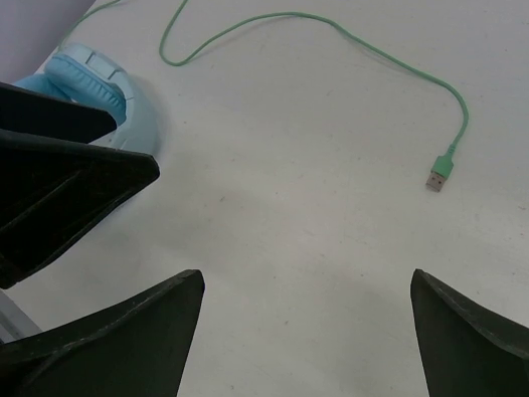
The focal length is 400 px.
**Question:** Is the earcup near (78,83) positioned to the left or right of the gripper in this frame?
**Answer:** left

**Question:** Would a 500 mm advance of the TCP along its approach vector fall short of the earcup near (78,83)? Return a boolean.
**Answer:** false

